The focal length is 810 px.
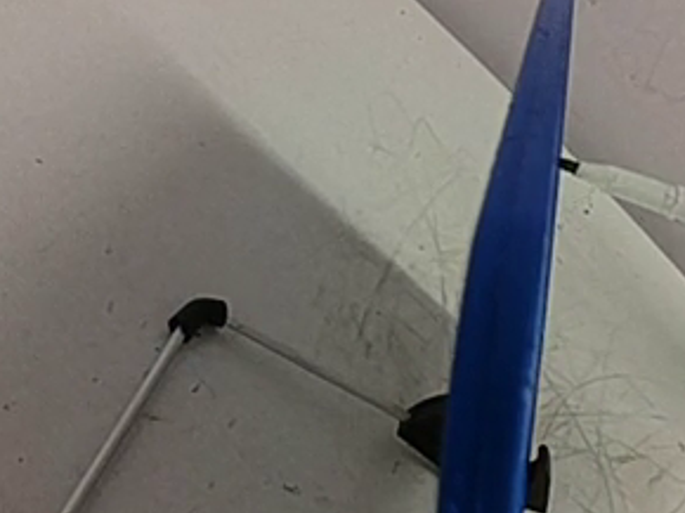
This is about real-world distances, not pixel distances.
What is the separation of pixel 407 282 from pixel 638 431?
16.8 centimetres

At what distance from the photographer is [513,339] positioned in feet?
0.199

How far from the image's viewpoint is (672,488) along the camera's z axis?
0.423 m

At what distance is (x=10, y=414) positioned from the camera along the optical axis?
9.58 inches

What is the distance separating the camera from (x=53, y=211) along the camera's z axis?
0.312 meters

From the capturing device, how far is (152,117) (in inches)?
15.24

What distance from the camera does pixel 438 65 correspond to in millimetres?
641

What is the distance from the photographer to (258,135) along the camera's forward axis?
42.7 centimetres

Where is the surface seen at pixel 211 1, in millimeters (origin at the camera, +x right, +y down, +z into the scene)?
(-87, -164, 501)

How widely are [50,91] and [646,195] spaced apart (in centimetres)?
27.0

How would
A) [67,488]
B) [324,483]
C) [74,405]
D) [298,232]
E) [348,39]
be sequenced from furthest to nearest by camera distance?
[348,39] → [298,232] → [324,483] → [74,405] → [67,488]

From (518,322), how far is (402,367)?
0.308m

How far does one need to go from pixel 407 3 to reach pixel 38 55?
0.414m

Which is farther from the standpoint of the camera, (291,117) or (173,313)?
(291,117)

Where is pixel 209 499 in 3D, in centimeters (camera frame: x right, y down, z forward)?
(-4.7, 8.1, 26.3)

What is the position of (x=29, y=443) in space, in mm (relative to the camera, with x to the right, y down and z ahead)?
(-101, 57, 240)

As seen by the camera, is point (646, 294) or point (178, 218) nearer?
point (178, 218)

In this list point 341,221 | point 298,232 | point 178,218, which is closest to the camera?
point 178,218

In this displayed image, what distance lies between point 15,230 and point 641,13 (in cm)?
54.7

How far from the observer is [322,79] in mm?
512

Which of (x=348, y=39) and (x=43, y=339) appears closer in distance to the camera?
(x=43, y=339)

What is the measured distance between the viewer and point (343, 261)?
0.396 metres
